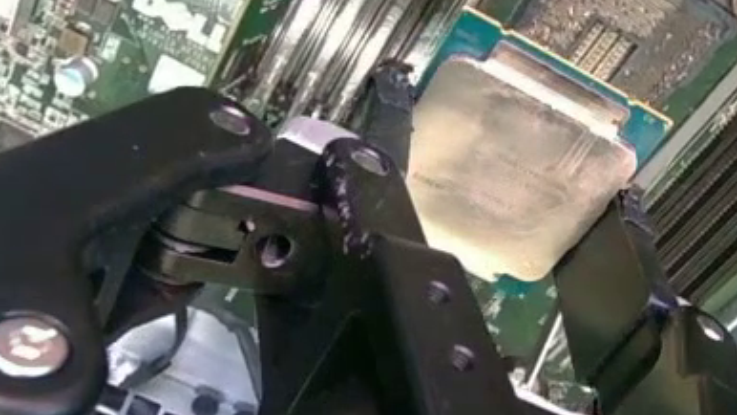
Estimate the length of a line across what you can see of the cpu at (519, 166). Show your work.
True size ≈ 4.2 cm
Edge pixels: (413, 107), (601, 212)
Apparent size = √((601 - 413)² + (212 - 107)²) = 215 px
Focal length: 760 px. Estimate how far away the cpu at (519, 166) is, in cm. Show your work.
Depth = focal length · true size / apparent size = 760 · 4.2 / 215 = 14.8 cm
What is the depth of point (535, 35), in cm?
19.9
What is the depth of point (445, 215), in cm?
15.0
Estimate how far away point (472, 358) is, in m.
0.079
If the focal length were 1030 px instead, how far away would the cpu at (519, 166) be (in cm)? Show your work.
Depth = focal length · true size / apparent size = 1030 · 4.2 / 215 = 20.1 cm
